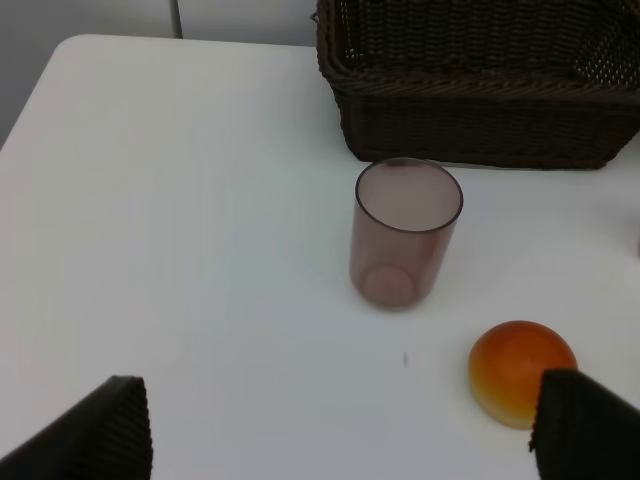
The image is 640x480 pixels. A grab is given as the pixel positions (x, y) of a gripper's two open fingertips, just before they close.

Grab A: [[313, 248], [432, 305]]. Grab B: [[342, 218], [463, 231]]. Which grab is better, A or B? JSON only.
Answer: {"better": "B", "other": "misses"}

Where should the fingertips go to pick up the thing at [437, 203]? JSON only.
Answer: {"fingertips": [[338, 208], [468, 237]]}

